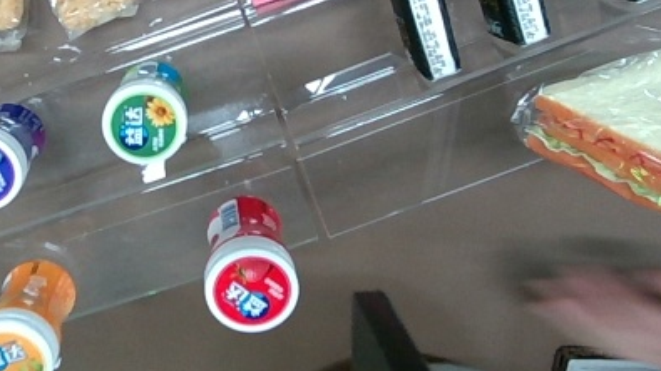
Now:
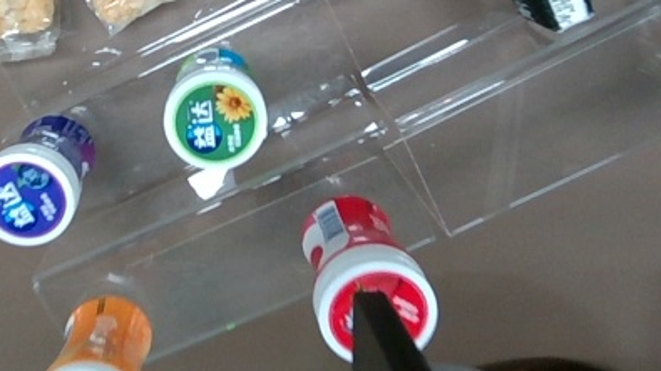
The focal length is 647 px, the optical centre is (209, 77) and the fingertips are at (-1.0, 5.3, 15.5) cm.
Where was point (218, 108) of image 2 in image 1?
[147, 114]
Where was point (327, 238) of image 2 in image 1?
[224, 228]
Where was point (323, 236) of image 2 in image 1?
[222, 226]
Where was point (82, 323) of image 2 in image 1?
[18, 279]
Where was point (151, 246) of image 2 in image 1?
[83, 222]
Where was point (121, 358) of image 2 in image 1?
[46, 310]
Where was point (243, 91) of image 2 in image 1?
[169, 102]
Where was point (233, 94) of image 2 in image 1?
[160, 104]
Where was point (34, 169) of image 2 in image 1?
out of view
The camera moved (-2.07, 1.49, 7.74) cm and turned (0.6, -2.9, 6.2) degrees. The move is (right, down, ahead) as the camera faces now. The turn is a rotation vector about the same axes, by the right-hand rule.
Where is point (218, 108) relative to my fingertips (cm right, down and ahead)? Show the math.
Match in image 1: (147, 114)
Lens distortion: small
With the camera's turn undone = (147, 114) rotated by (-0.6, 2.9, -6.2) degrees = (185, 125)
Parallax in x = 185 - 218 = -33 px
Pixels from centre = 185 - 209 = -24 px
Depth = (focal length * move right - pixels from centre * move ahead) / parallax = (647 * (-2.07) - (-24) * 7.74) / (-33) = (-1339.29 - (-185.76)) / (-33) = -1153.53 / (-33) = 35.0 cm
Right of the camera = (x - centre x) * depth / focal length = (218 - 209) * 35.0 / 647 = 0.5 cm
Down from the camera = (y - centre y) * depth / focal length = (108 - 77) * 35.0 / 647 = 1.7 cm
From the fingertips = (right, down, depth) - fingertips = (0.5, 1.7, 35.0) - (-1.0, 5.3, 15.5) = (1.5, -3.6, 19.5) cm
Between the fingers? no
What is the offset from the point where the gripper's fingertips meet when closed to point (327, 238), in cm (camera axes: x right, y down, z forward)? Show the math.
Match in image 1: (224, 228)
Lens distortion: small
With the camera's turn undone = (224, 228) rotated by (-0.6, 2.9, -6.2) degrees = (274, 231)
Parallax in x = 274 - 327 = -53 px
Pixels from centre = 274 - 209 = 65 px
Depth = (focal length * move right - pixels from centre * move ahead) / parallax = (647 * (-2.07) - 65 * 7.74) / (-53) = (-1339.29 - 503.1) / (-53) = -1842.39 / (-53) = 34.8 cm
Right of the camera = (x - centre x) * depth / focal length = (327 - 209) * 34.8 / 647 = 6.3 cm
Down from the camera = (y - centre y) * depth / focal length = (238 - 77) * 34.8 / 647 = 8.7 cm
From the fingertips = (right, down, depth) - fingertips = (6.3, 8.7, 34.8) - (-1.0, 5.3, 15.5) = (7.3, 3.4, 19.3) cm
Between the fingers? no
